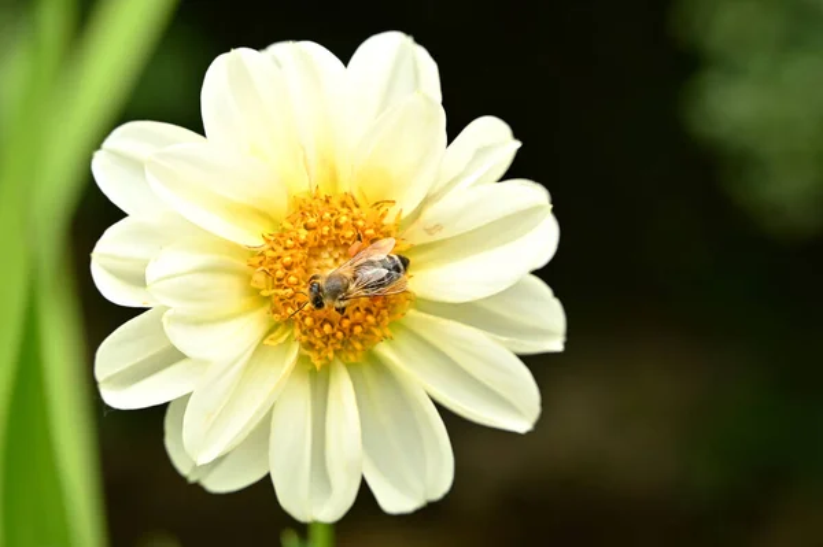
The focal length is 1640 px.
The bee @ <360, 278> and the dahlia flower @ <298, 225> sit about 0.4 inches from each other.
From the viewpoint of this photo, the dahlia flower @ <298, 225> is 8.2 inches away.
From the viewpoint, the point at <21, 433> is farther than the point at <302, 151> by approximately 1.4 inches.
